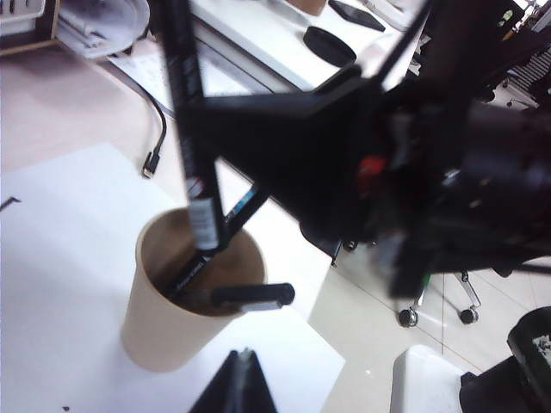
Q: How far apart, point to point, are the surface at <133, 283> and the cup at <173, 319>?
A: 0.032 meters
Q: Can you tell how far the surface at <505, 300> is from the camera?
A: 1.973 meters
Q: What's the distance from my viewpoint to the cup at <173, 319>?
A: 0.196 meters
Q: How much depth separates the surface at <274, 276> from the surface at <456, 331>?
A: 1.269 meters
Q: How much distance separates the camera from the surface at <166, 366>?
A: 0.250 meters
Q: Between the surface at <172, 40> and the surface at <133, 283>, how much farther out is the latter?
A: 0.056 meters
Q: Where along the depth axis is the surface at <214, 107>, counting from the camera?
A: 0.159 meters
